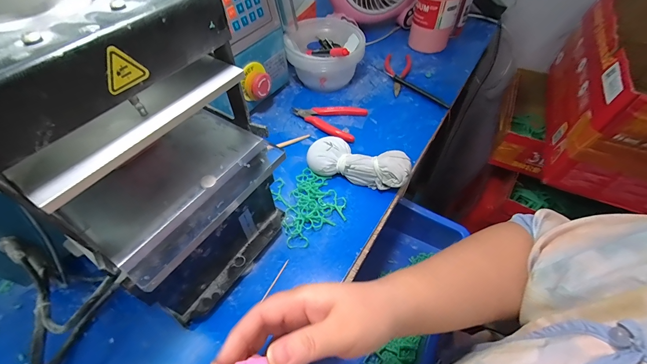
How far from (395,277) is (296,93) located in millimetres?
394

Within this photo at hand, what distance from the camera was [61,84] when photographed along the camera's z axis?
0.414 feet

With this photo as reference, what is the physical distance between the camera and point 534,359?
192 millimetres

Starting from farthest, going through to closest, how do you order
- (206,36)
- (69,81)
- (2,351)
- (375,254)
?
1. (375,254)
2. (2,351)
3. (206,36)
4. (69,81)

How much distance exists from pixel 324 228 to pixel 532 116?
0.692 m

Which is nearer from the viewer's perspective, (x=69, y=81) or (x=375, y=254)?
(x=69, y=81)

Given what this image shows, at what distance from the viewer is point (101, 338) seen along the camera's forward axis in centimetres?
29.9

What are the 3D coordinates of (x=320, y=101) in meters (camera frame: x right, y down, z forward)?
(-0.006, -0.143, 0.519)

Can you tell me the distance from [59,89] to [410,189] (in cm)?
114.8

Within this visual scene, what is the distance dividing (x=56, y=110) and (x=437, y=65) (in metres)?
0.595

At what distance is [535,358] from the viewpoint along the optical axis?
0.629 ft

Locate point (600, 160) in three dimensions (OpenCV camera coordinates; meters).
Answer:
(0.410, -0.032, 0.431)

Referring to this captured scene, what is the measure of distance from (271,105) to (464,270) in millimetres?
395

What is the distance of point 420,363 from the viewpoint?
0.378 m

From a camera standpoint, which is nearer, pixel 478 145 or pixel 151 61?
pixel 151 61

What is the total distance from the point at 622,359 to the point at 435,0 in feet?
1.859

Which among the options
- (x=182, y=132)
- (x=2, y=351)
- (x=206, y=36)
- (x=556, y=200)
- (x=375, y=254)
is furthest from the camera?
(x=556, y=200)

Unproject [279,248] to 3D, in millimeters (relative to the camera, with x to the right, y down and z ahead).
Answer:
(-53, 79, 349)

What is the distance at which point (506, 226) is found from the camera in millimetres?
316

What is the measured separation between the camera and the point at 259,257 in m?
0.343

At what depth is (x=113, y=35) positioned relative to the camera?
5.32 inches

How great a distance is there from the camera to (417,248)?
484 millimetres

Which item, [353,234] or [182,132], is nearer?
[182,132]
